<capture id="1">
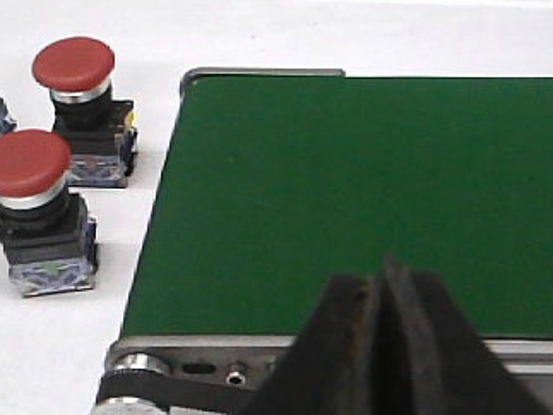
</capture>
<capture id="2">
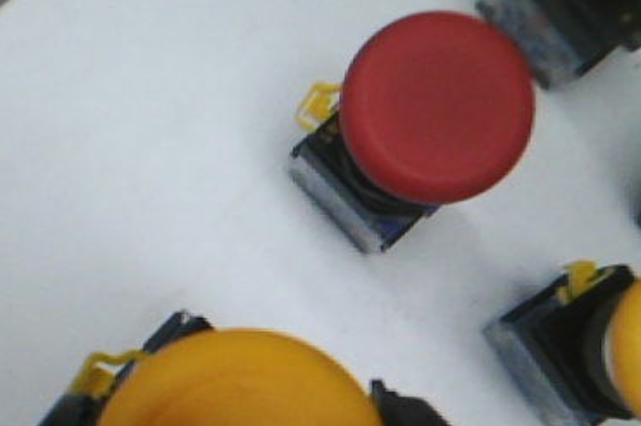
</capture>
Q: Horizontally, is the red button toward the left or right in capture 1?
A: left
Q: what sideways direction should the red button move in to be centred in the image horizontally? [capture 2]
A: left
